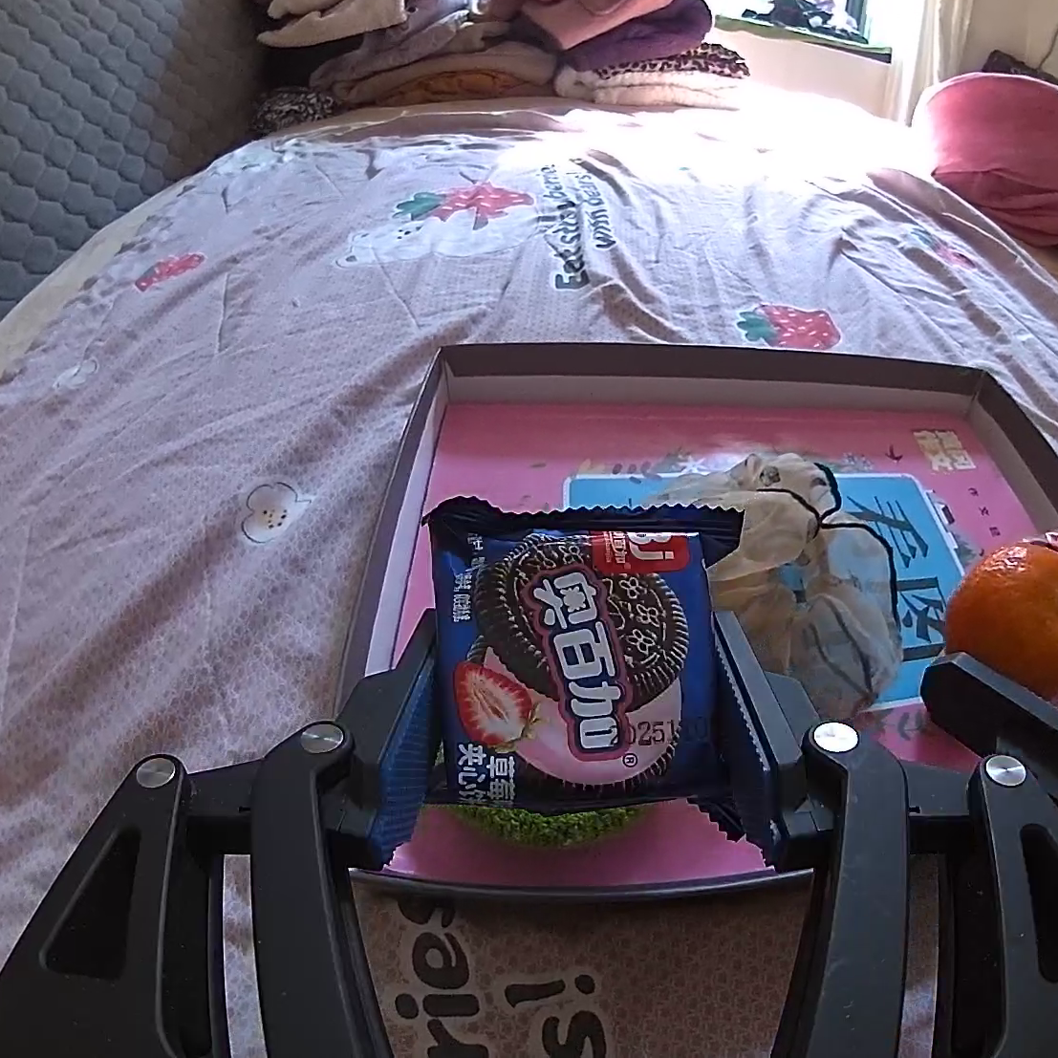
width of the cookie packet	5.0 cm
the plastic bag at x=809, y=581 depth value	17.3 cm
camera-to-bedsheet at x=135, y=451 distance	23.9 cm
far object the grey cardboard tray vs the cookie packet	the grey cardboard tray
